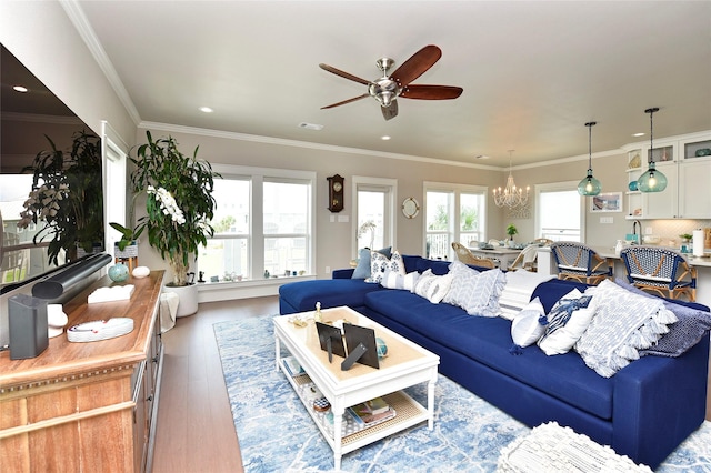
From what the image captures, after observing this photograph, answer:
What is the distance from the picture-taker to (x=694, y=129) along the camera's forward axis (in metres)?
4.64

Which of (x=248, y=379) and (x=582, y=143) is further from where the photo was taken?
(x=582, y=143)

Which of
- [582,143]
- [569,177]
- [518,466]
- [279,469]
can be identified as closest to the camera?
[518,466]

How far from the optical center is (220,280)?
5.10 metres

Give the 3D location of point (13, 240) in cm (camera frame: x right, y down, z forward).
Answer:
(-123, 1, 117)

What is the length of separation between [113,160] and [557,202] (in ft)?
25.7

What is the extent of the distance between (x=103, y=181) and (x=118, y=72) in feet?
3.70

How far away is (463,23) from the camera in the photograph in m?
2.20

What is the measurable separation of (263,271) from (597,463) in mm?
4778

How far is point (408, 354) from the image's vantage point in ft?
6.60

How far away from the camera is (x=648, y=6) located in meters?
2.00

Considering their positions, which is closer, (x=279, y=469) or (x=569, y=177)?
(x=279, y=469)

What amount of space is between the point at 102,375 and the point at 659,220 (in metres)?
7.39

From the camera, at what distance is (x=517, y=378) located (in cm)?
200

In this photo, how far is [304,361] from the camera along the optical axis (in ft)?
6.71

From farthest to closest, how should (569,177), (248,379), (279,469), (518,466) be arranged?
(569,177)
(248,379)
(279,469)
(518,466)

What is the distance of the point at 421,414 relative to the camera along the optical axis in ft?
6.41

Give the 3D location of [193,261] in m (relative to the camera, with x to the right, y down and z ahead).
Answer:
(-2.41, 0.37, 4.84)

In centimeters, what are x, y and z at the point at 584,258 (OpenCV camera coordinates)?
(293, 28, 415)

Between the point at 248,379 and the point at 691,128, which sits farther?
the point at 691,128

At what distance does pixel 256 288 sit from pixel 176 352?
2155 millimetres

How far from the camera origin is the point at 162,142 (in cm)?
448

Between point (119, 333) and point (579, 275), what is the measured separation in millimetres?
4889
